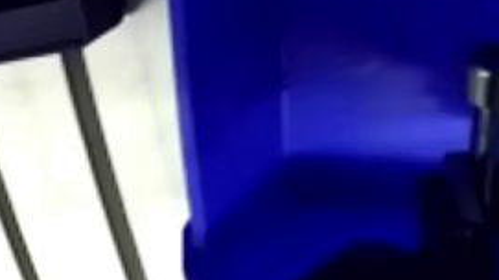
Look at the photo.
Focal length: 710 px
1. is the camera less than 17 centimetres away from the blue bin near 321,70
no
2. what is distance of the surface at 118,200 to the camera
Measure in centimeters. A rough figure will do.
roughly 26 centimetres
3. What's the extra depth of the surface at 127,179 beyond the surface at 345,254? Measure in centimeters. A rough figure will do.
roughly 12 centimetres
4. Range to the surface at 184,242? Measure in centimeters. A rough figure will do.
roughly 21 centimetres
